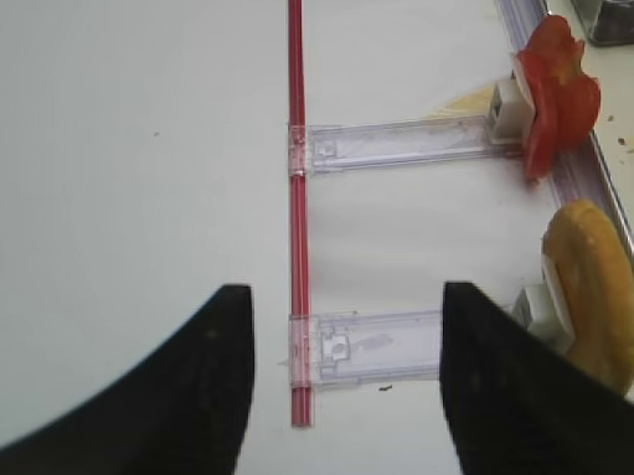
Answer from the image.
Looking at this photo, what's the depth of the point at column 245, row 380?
The depth is 11.4 centimeters.
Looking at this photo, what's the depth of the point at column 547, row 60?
The depth is 36.8 centimeters.
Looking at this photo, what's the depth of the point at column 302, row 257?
The depth is 36.8 centimeters.
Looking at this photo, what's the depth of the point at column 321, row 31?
The depth is 46.0 centimeters.
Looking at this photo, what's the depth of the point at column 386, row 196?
The depth is 38.2 centimeters.
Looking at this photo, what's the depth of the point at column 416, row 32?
The depth is 44.9 centimeters.
